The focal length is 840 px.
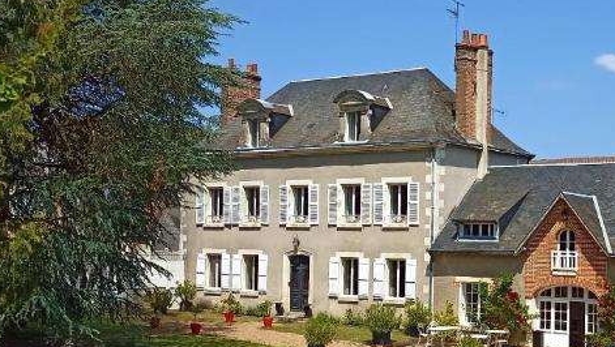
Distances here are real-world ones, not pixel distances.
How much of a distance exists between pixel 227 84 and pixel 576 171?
40.2 ft

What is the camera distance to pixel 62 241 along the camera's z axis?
17025 millimetres

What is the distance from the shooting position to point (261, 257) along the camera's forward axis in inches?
1283

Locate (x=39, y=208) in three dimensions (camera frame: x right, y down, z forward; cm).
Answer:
(-520, 72, 1762)

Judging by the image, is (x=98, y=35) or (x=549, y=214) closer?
(x=98, y=35)

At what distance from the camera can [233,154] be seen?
108ft

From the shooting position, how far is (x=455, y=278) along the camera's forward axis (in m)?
26.7

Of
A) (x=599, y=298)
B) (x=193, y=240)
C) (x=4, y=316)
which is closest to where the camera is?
(x=4, y=316)

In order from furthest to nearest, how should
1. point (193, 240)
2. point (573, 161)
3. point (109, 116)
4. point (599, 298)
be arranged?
point (573, 161) > point (193, 240) > point (599, 298) > point (109, 116)

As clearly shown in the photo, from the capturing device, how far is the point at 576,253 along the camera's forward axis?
23352mm

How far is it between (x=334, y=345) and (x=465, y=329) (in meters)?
4.09

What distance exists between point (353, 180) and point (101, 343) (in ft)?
35.1

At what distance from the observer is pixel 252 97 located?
3595 cm

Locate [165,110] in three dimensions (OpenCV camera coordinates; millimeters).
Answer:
(-3007, -1345, 19022)

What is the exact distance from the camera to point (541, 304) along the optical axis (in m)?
24.1

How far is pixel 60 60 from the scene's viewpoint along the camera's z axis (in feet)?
41.7

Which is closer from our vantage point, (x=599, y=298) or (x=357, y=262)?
(x=599, y=298)

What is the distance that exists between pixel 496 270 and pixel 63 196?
534 inches

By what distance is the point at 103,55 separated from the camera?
58.6ft

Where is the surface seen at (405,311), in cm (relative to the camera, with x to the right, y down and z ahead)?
(322, 454, 2719)

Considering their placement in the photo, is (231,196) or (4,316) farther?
(231,196)

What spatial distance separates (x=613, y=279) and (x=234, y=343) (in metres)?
11.0

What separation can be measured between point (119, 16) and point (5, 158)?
15.9ft
